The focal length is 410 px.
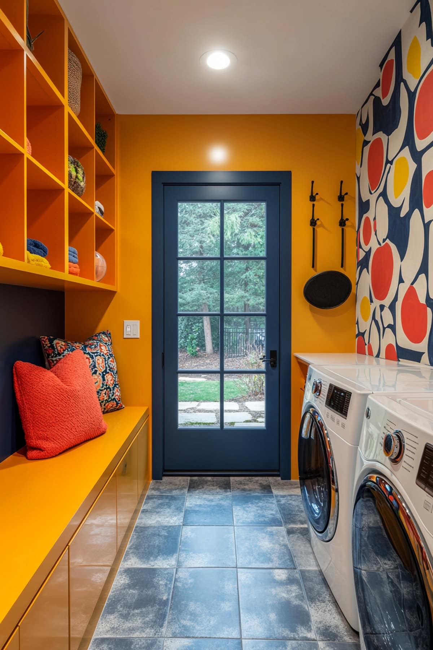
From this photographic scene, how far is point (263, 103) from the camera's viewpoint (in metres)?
2.65

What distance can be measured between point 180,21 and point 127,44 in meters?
0.34

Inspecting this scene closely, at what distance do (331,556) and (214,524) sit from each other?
0.81 m

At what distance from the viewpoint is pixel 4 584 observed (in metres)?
0.94

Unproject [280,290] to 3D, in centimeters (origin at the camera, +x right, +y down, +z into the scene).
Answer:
(44, -24, 282)

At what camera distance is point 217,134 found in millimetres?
2803

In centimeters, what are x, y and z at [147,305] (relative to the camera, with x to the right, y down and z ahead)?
(-48, -13, 284)

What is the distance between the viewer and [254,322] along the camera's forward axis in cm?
285

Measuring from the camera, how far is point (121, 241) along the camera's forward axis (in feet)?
9.30

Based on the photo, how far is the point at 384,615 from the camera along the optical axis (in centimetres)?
104

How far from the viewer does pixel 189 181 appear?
2.80m

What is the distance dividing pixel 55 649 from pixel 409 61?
260 cm

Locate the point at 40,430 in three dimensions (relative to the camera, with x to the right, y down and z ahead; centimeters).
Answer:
(-76, 46, 177)

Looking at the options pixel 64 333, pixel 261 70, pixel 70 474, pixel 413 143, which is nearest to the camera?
pixel 70 474

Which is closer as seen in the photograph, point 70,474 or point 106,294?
point 70,474

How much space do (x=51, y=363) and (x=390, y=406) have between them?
5.85ft

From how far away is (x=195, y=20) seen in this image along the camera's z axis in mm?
1908

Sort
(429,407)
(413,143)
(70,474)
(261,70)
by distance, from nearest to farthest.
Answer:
1. (429,407)
2. (70,474)
3. (413,143)
4. (261,70)

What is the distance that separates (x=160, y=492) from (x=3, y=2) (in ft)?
8.33

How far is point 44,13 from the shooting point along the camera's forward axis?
1.80 meters

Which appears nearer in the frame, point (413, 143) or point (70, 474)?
point (70, 474)

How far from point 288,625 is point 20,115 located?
2037 mm

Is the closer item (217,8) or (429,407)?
(429,407)
